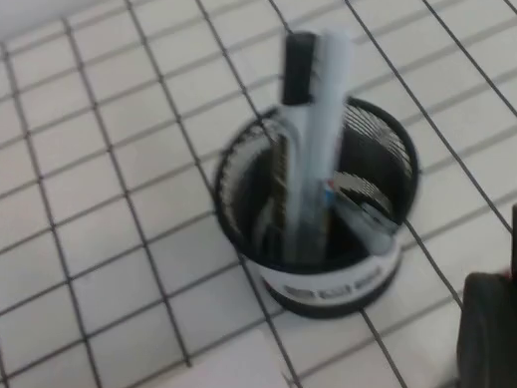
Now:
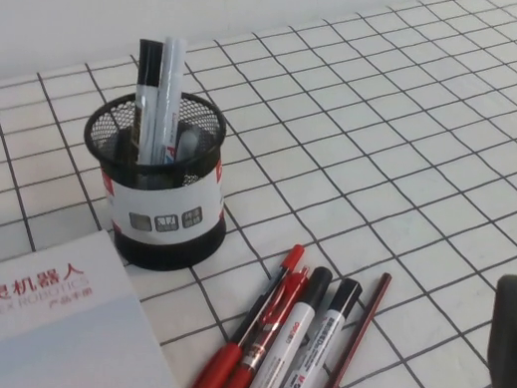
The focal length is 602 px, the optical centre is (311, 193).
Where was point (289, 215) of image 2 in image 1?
[487, 214]
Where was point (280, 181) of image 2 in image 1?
[468, 153]
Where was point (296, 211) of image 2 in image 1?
[496, 205]
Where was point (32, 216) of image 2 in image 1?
[154, 239]
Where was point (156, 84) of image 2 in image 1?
[307, 99]
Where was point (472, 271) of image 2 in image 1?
out of view
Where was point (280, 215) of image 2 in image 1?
[474, 214]
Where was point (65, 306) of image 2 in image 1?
out of view
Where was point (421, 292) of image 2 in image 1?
out of view
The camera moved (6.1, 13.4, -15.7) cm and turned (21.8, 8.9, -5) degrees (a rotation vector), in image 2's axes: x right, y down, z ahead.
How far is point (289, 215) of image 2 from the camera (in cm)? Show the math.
Same point in image 1: (487, 214)
Lens distortion: small
Corrected for the turn = (487, 214) rotated by (-21.8, -8.9, 5) degrees = (387, 466)
Parallax in y = 466 - 215 = 251 px
Pixels from centre = 466 - 193 = 273 px
Depth = (focal length · move down - pixels from centre · move ahead) / parallax = (602 · 13.4 - 273 · (-15.7)) / 251 = (8066.8 - (-4286.1)) / 251 = 12352.9 / 251 = 49.2 cm
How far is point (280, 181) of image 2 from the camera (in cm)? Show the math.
Same point in image 1: (468, 153)
Lens distortion: small
Corrected for the turn = (468, 153) rotated by (-21.8, -8.9, 5) degrees = (368, 397)
Parallax in y = 397 - 181 = 216 px
Pixels from centre = 397 - 193 = 204 px
Depth = (focal length · move down - pixels from centre · move ahead) / parallax = (602 · 13.4 - 204 · (-15.7)) / 216 = (8066.8 - (-3202.8)) / 216 = 11269.6 / 216 = 52.2 cm
